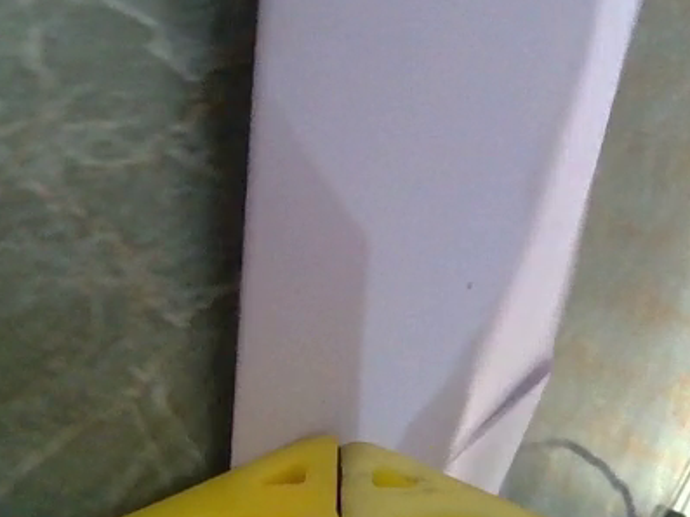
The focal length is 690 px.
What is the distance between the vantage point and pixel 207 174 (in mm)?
70

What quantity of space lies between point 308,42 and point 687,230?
0.819ft

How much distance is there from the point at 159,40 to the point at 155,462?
0.044m

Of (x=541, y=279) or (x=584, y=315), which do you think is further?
(x=584, y=315)

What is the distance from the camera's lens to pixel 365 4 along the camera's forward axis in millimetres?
79

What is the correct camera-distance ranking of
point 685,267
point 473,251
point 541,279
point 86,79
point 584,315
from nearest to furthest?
point 86,79, point 473,251, point 541,279, point 584,315, point 685,267

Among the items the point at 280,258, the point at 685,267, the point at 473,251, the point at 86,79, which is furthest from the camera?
the point at 685,267

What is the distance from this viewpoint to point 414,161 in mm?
97

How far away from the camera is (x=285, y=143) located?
75 millimetres

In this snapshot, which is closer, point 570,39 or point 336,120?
point 336,120

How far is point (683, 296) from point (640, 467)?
0.081m

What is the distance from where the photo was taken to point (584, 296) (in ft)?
0.608

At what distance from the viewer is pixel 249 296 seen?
0.255 ft

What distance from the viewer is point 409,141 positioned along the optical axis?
0.094 metres

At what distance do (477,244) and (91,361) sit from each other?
0.074m

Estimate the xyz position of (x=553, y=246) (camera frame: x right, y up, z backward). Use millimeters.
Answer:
(47, 3, -154)

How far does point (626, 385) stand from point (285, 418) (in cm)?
20.1

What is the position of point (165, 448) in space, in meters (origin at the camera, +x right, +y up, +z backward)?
(-0.020, -0.021, -0.075)

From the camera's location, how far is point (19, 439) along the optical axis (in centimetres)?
6.1

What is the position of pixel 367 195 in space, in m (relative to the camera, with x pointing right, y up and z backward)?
(0.003, 0.008, -0.090)

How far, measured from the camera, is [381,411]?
106mm

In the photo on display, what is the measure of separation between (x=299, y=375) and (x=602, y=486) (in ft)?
0.697
